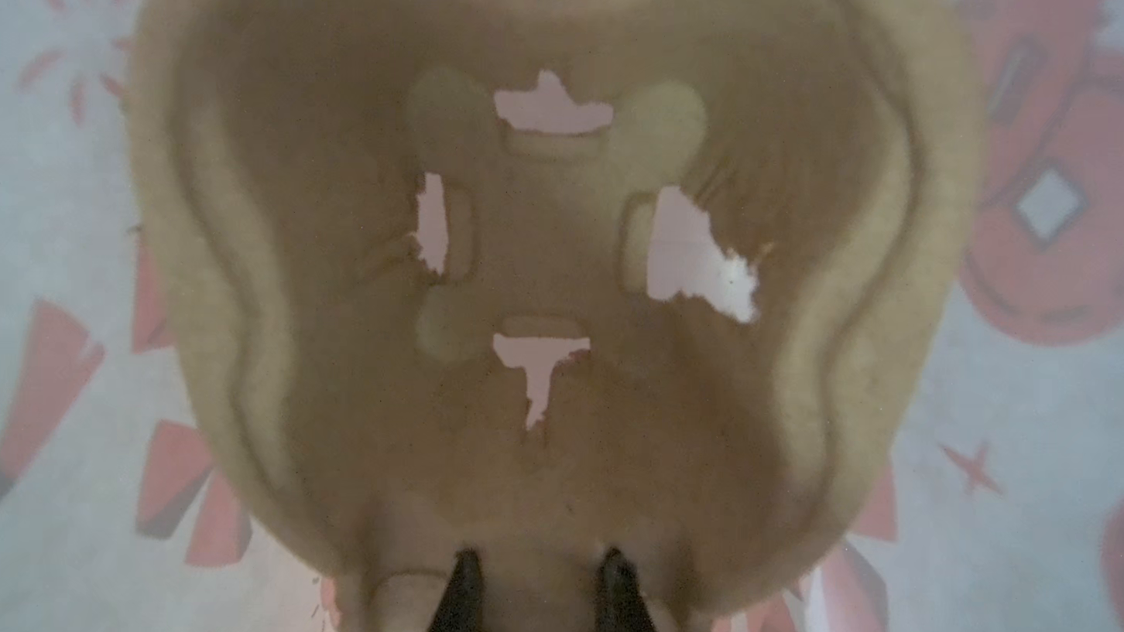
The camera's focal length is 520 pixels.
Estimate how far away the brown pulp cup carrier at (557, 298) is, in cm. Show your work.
Physical span ≈ 9.8 cm
Edge pixels: (166, 298), (944, 298)
Apparent span = 944 − 166 = 778 px
Distance = focal length × physical span / apparent span = 520 × 9.8 / 778 = 6.6 cm
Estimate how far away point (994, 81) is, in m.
0.134
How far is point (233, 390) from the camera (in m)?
0.073
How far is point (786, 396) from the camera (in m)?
0.074
